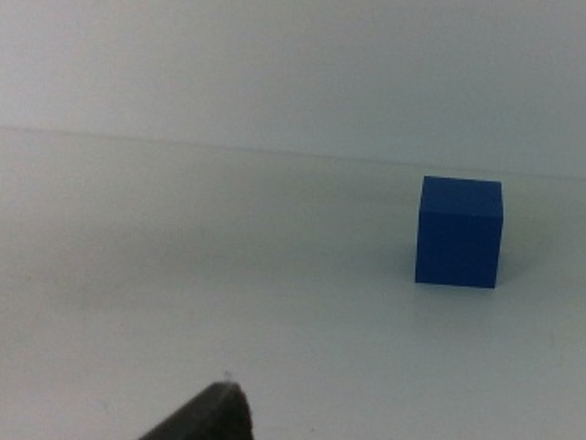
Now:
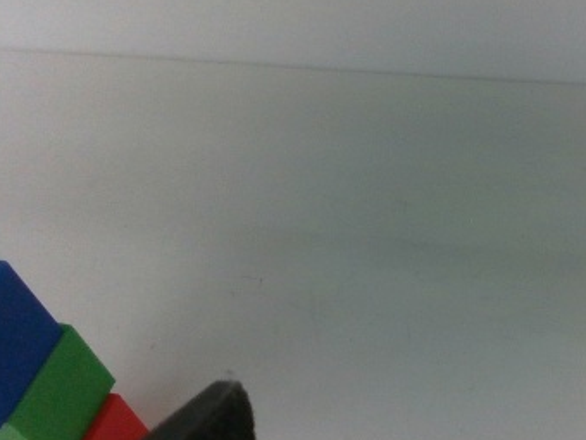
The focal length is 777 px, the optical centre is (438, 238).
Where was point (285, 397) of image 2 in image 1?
[28, 370]
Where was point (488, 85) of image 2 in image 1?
[294, 160]
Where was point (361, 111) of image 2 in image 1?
[163, 169]
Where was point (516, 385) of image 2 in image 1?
[297, 361]
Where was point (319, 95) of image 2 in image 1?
[121, 157]
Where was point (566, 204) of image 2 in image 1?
[361, 237]
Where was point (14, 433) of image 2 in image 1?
out of view
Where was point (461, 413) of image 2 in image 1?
hidden
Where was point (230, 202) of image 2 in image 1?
[2, 223]
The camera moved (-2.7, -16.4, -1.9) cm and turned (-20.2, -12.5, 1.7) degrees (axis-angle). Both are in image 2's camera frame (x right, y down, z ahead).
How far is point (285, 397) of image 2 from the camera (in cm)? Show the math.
Match in image 1: (28, 370)
Lens distortion: small
With the camera's turn undone = (28, 370) rotated by (20.2, 12.5, -1.7) degrees = (226, 101)
Shift in y = 101 - 397 = -296 px
Pixels from centre = 101 - 238 = -137 px
Depth = (focal length · move down - pixels from centre · move ahead) / shift = (777 · (-16.4) - (-137) · (-1.9)) / (-296) = (-12742.8 - 260.3) / (-296) = -13003.1 / (-296) = 43.9 cm
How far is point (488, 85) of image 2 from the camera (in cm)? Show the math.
Match in image 1: (294, 160)
Lens distortion: small
With the camera's turn undone = (294, 160) rotated by (20.2, 12.5, -1.7) degrees = (454, -134)
Shift in y = -134 - 85 = -219 px
Pixels from centre = -134 - 238 = -372 px
Depth = (focal length · move down - pixels from centre · move ahead) / shift = (777 · (-16.4) - (-372) · (-1.9)) / (-219) = (-12742.8 - 706.8) / (-219) = -13449.6 / (-219) = 61.4 cm
